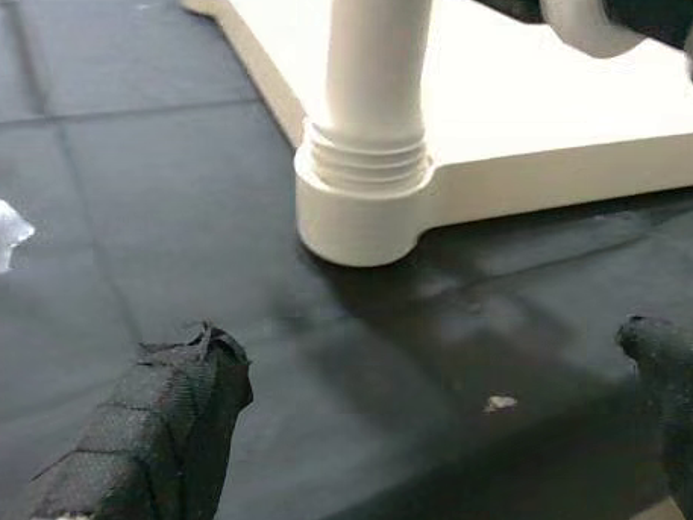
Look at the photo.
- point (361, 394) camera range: 195 mm
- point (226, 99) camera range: 361 mm
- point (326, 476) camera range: 171 mm
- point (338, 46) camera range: 205 mm
